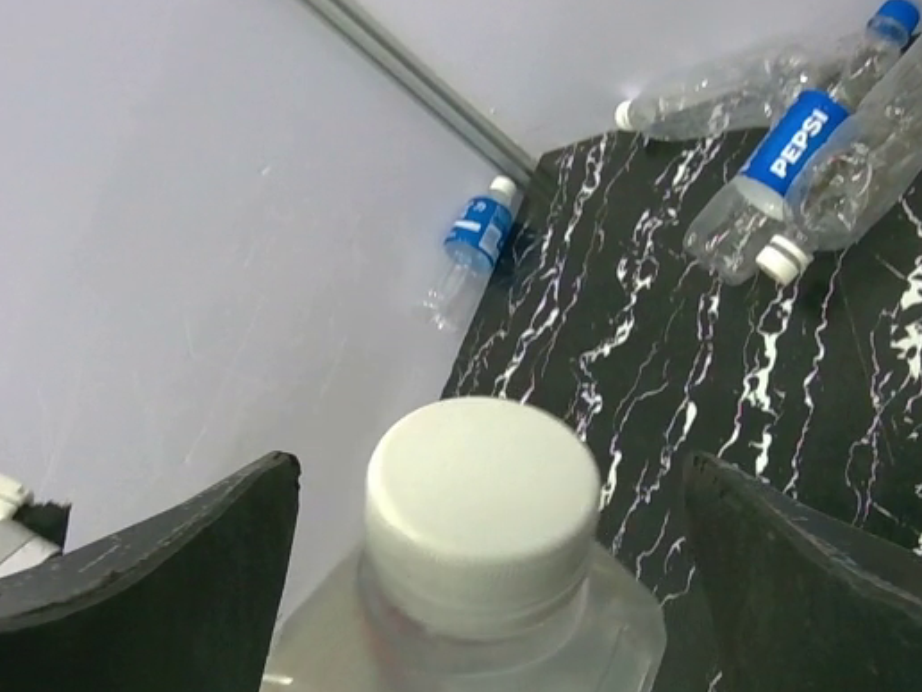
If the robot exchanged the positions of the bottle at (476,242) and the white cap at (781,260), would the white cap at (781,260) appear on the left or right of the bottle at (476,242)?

left

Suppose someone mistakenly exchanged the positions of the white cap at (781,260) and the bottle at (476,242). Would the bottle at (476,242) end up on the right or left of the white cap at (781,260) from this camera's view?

right

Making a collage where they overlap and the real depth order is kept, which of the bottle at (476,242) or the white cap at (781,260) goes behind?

the bottle

